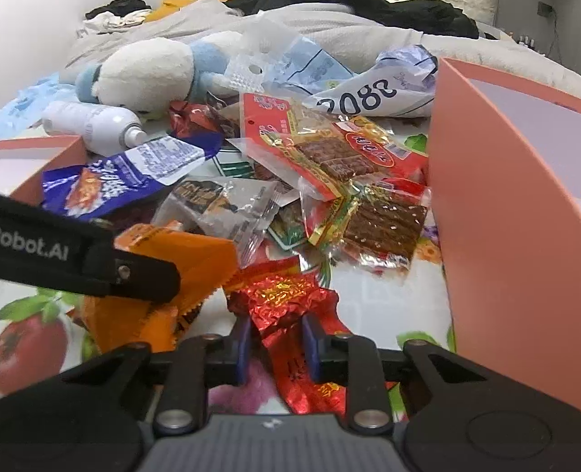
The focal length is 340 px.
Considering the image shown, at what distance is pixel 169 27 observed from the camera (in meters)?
0.753

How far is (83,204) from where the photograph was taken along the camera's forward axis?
0.778 feet

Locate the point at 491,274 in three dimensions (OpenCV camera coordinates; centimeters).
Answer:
(9.8, 1.8, 14.2)

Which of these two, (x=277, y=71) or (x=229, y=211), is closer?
(x=229, y=211)

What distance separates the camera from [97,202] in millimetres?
238

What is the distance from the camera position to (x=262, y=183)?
0.255 metres

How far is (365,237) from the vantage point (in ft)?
0.761

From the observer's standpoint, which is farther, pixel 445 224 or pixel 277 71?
pixel 277 71

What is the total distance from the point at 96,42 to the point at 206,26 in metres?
0.393

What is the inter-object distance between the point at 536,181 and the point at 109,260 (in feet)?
0.502

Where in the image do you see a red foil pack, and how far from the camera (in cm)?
[287,306], 15.0 cm

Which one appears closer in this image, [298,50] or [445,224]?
[445,224]

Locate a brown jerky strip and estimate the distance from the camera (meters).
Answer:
[382, 229], 0.236 meters

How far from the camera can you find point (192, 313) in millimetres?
188

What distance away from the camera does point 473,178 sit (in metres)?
0.176

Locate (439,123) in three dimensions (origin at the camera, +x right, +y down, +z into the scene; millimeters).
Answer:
(131, -99, 264)

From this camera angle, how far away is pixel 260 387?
0.154 m

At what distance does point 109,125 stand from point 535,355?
0.391 m

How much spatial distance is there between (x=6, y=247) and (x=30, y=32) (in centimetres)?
181.9
